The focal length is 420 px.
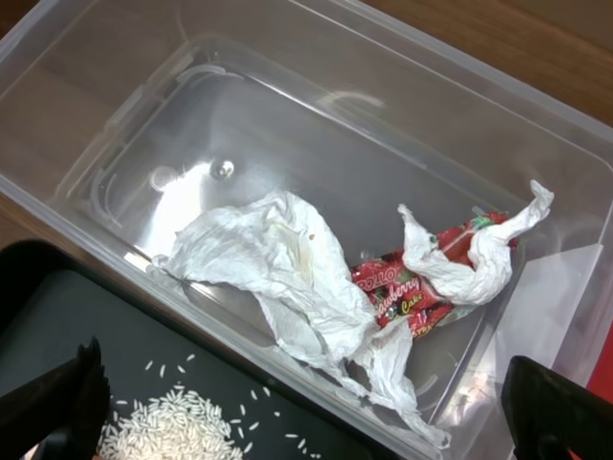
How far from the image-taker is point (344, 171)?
306 millimetres

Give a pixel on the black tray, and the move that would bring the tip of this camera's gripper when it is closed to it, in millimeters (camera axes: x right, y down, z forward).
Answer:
(13, 321), offset (-192, 26, 175)

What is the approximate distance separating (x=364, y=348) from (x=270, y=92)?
8.05 inches

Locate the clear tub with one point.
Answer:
[612,153]

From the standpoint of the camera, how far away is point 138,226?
0.292m

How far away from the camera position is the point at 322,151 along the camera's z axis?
310mm

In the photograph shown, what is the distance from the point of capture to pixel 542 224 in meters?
0.270

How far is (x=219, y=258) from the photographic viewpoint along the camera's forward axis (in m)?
0.259

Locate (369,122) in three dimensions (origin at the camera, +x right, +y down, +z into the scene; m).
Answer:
(0.047, -0.080, 0.309)

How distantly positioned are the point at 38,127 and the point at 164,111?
0.297ft

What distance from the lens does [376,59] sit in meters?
0.247

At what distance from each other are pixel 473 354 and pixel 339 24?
219 millimetres

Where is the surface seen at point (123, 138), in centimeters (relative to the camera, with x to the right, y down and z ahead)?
(-13.8, -6.8, 31.0)

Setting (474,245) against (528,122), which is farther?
(474,245)

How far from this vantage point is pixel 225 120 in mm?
317

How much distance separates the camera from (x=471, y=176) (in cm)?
29.7

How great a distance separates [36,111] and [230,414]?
21.8 centimetres

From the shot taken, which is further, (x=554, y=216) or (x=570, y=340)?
(x=554, y=216)

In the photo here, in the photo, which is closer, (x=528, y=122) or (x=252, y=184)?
(x=528, y=122)
